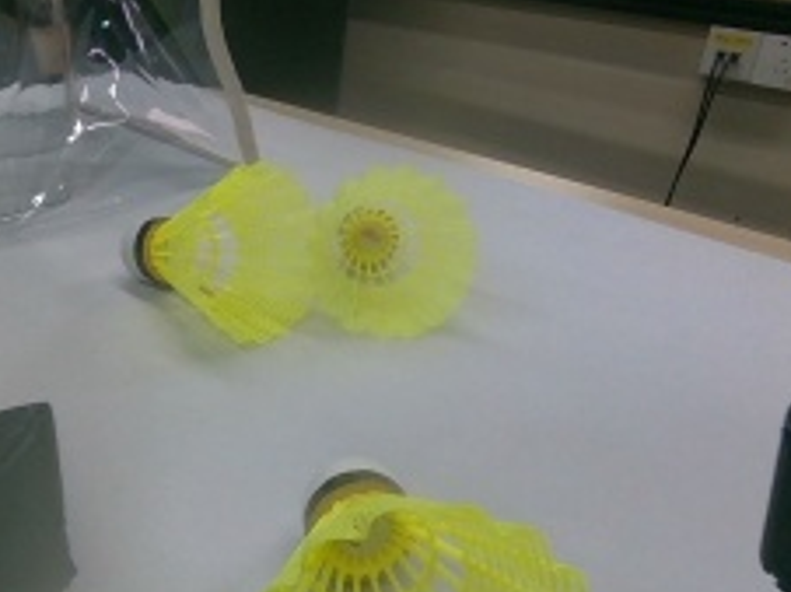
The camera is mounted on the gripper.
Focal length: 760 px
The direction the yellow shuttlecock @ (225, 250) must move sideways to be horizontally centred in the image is right.
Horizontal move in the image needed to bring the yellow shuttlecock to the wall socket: right.
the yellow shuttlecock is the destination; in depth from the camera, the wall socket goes closer
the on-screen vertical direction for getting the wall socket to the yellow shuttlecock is down
